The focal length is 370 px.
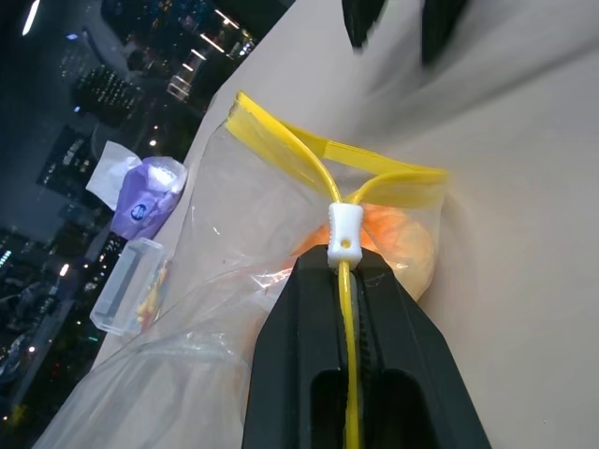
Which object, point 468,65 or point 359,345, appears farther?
point 468,65

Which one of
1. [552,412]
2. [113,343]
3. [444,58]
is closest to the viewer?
[552,412]

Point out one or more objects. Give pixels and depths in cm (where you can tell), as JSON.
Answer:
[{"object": "clear plastic bag", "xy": [216, 280]}, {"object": "orange snack", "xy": [401, 247], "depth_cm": 12.3}]

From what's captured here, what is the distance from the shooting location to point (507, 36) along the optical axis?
163mm

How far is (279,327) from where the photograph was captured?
6.7cm

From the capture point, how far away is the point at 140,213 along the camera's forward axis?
0.51 m

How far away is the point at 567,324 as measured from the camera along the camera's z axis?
0.09 meters

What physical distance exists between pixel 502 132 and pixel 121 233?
495 mm

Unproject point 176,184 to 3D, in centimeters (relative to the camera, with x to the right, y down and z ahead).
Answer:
(-17.5, -6.2, 53.0)

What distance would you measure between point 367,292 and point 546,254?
0.225 feet

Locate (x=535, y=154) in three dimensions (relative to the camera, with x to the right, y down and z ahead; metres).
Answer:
(0.080, -0.025, 0.125)

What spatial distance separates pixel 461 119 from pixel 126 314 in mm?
375

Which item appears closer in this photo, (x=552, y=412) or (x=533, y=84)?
(x=552, y=412)

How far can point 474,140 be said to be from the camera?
149 mm

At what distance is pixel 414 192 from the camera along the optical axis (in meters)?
0.13

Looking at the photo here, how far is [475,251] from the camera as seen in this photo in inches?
4.90

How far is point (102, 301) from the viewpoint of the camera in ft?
1.38

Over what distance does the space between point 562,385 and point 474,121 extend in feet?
0.35
